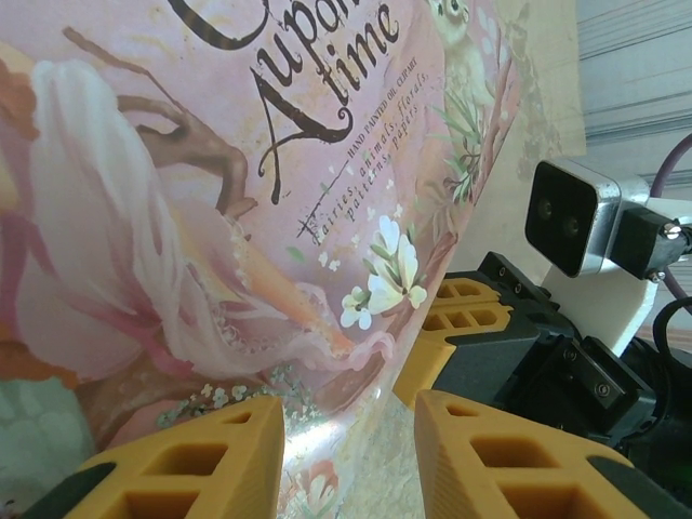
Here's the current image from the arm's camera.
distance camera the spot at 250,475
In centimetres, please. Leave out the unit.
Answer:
6.6
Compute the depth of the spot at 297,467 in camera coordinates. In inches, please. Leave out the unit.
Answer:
3.9
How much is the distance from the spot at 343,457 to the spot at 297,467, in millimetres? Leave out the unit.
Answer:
15
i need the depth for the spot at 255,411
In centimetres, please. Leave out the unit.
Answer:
8.2
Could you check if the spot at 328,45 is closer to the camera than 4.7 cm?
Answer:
nope
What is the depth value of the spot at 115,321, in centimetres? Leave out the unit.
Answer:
7.3
